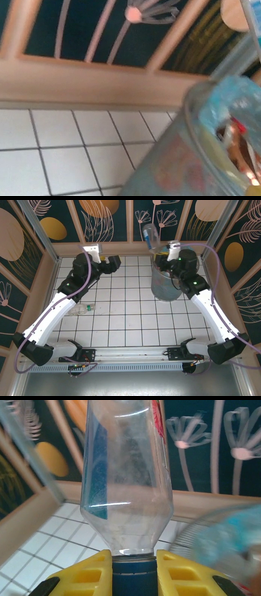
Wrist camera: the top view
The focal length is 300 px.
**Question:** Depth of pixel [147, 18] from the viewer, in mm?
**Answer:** about 620 millimetres

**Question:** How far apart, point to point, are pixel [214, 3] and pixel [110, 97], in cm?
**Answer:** about 33.5 centimetres

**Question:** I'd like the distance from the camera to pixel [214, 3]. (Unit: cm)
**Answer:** about 66.6 centimetres

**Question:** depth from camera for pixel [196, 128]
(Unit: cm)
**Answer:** about 35.8 centimetres

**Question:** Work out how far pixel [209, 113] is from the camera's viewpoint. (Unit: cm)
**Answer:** about 38.9 centimetres

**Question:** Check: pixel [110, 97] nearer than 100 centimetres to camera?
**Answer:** yes

